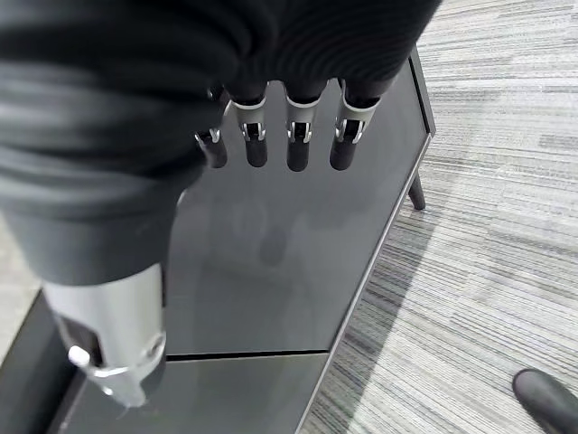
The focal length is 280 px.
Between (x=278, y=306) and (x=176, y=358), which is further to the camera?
(x=278, y=306)

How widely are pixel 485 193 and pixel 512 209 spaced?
0.059m

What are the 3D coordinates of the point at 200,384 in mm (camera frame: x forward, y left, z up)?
(265, 69, -142)

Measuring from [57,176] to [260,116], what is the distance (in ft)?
0.327

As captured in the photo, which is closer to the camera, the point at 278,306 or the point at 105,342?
the point at 105,342

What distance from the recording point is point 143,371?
0.281 ft

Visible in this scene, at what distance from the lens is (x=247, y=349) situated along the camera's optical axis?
0.970ft

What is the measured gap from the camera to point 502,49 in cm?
66.8

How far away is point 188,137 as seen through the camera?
0.068 metres

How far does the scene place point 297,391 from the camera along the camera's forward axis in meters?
0.393

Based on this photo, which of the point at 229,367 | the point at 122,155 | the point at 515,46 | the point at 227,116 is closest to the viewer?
the point at 122,155

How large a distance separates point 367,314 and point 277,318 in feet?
1.353

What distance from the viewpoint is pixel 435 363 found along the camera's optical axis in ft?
1.812

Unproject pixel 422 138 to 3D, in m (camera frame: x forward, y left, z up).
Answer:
(0.450, -0.230, 0.145)

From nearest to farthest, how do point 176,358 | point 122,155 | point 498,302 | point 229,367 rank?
point 122,155
point 176,358
point 229,367
point 498,302

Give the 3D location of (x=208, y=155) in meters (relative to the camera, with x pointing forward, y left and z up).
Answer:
(0.145, 0.035, 0.039)

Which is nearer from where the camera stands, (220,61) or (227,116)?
(220,61)

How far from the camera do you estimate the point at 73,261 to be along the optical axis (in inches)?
2.53

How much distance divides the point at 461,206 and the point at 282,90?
55.4cm

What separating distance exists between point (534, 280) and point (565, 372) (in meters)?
0.150

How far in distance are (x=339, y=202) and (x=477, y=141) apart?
508mm

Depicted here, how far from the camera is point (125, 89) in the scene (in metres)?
0.052

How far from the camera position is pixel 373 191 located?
1.278 feet
